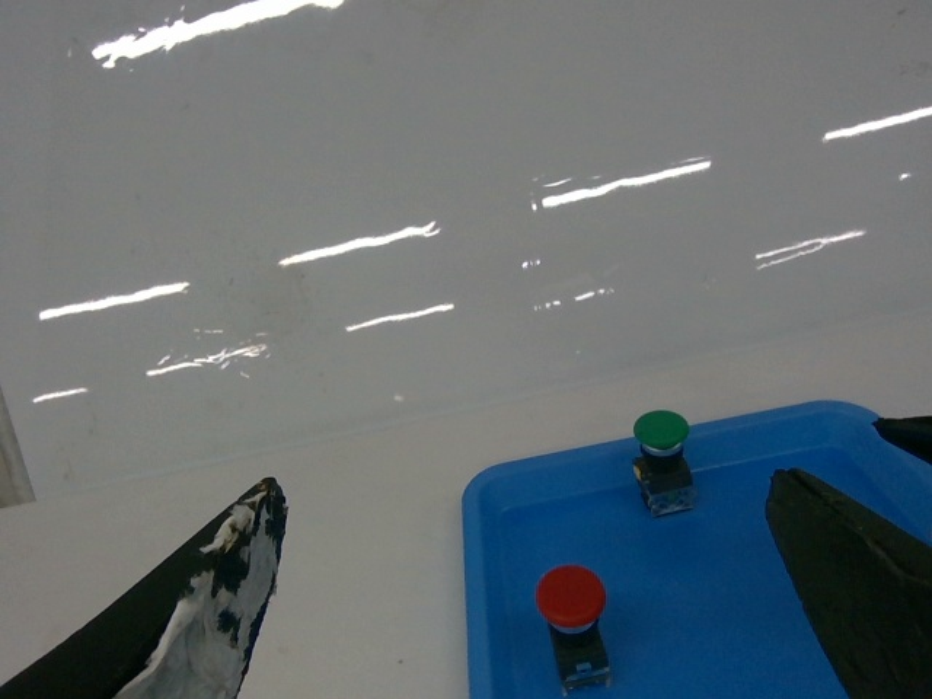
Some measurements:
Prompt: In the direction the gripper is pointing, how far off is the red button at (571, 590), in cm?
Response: 13.3 centimetres

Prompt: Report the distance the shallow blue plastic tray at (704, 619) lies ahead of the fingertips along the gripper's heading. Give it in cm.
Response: 15.3 centimetres

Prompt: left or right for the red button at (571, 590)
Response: Right

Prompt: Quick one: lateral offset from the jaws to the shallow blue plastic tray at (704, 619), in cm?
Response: 13.5 centimetres right

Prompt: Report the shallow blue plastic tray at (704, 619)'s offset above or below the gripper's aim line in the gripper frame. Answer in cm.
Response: 25.5 centimetres down

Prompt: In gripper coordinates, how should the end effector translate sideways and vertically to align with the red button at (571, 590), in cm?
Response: 4.4 centimetres right; 19.9 centimetres down

